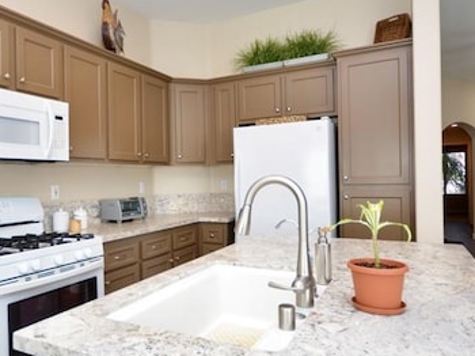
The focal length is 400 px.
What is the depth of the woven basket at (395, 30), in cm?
318.0
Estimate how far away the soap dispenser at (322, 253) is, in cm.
124.5
